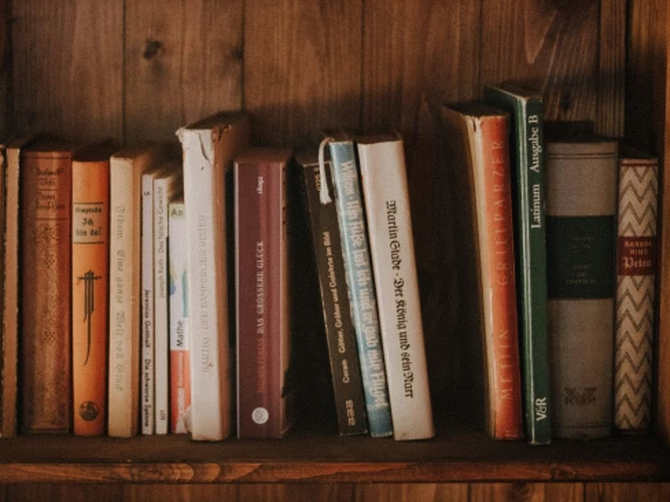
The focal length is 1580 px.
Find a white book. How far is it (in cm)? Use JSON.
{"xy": [210, 266], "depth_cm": 103.4}
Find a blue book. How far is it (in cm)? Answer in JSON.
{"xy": [359, 280], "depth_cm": 104.0}
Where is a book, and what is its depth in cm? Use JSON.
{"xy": [529, 248], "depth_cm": 104.1}
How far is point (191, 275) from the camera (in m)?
1.037
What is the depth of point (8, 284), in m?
1.061
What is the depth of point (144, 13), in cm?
117.1
